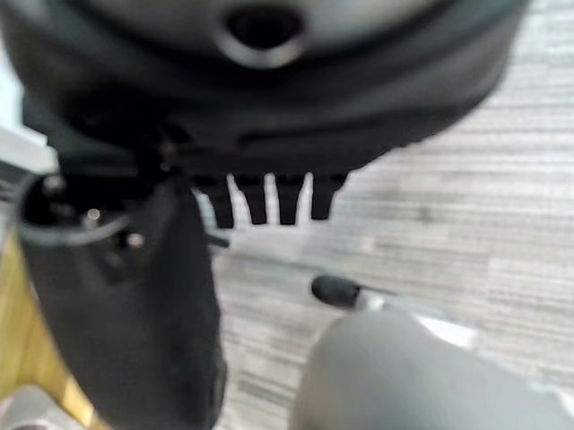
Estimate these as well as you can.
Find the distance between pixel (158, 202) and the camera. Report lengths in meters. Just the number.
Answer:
0.068
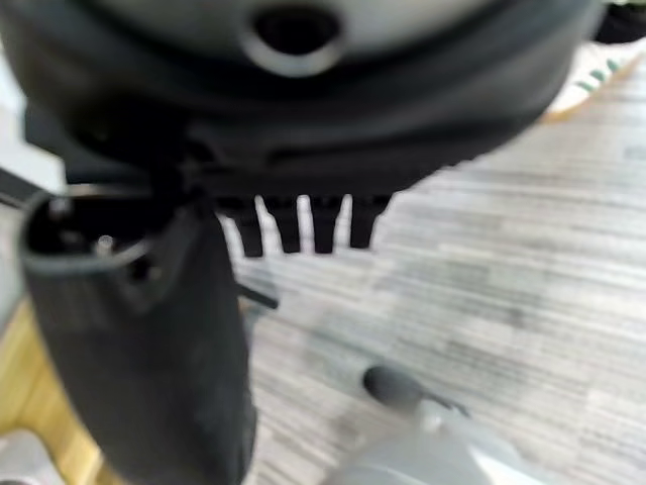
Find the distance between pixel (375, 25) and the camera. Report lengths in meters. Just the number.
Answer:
0.041
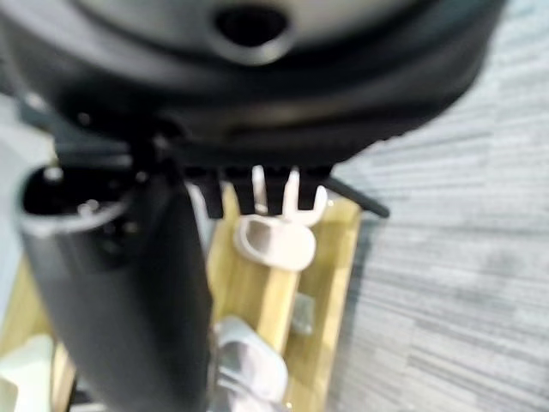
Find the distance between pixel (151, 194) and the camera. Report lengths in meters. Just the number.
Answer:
0.061
